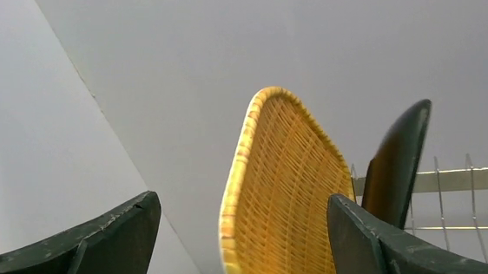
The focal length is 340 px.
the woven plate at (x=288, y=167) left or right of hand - Right.
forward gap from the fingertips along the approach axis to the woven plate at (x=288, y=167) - 96 millimetres.
